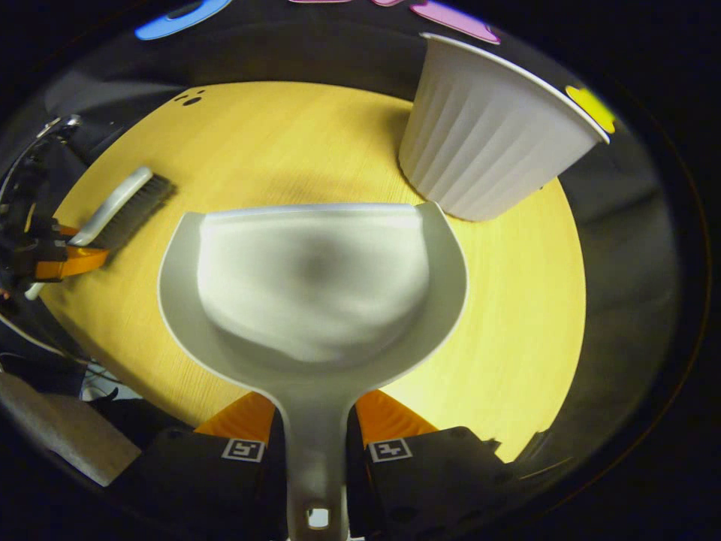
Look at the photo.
For this image, determine the depth of the spot at pixel <158, 161>. In millimetres, please. Reply in plain English.
=> It's 290 millimetres away.
depth of the spot at pixel <131, 162>
In millimetres, please. Reply in plain English.
=> I'd say 280 millimetres.
Tell me the distance from the camera to the spot at pixel <183, 394>. In millimetres, please. Reply in plain English.
=> Roughly 195 millimetres.
Work out how much farther the spot at pixel <258, 176> lies from the camera than the spot at pixel <267, 316> does. In millimetres, please. Reply in plain English.
=> 154 millimetres more distance.
Camera distance of the spot at pixel <113, 255>? In millimetres, please. Reply in plain English.
=> 223 millimetres from the camera.
How far is the spot at pixel <183, 394> to the spot at pixel <113, 255>? In millimetres, please. Reply in plain English.
=> Approximately 270 millimetres.
Looking at this photo, what's the depth of the spot at pixel <440, 379>? In millimetres, please. Reply in plain English.
=> Looks like 257 millimetres.
